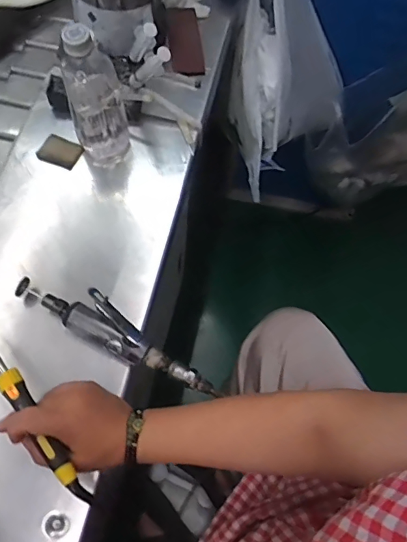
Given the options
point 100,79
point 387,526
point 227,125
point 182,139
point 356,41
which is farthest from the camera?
point 356,41

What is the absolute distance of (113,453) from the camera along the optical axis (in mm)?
446

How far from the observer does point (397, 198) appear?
126.7 cm

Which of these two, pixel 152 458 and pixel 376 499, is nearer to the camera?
pixel 376 499

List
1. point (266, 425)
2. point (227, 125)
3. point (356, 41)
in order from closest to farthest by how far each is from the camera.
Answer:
1. point (266, 425)
2. point (227, 125)
3. point (356, 41)

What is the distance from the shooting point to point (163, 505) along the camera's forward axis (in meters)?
0.88

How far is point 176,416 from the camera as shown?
462 millimetres

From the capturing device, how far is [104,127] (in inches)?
23.40

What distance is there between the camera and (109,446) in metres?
0.44

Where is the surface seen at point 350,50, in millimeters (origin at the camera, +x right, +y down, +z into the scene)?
(377, -568, 1183)

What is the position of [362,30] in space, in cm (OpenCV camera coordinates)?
(39.0, -59.0, 112.9)

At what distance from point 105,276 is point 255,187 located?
0.39 meters

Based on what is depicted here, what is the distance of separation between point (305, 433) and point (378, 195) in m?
1.01

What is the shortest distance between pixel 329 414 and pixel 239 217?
3.548 ft

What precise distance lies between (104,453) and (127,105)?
46.4 cm

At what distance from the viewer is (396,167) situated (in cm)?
115.3

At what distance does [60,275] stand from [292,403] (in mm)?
327

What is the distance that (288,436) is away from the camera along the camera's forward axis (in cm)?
40.6

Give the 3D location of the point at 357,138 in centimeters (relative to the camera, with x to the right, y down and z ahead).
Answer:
(38.0, -32.8, 113.4)

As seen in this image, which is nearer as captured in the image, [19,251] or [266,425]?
[266,425]

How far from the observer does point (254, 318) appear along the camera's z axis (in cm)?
143.5

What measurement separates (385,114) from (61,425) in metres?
1.01

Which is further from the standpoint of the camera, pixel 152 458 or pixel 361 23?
pixel 361 23
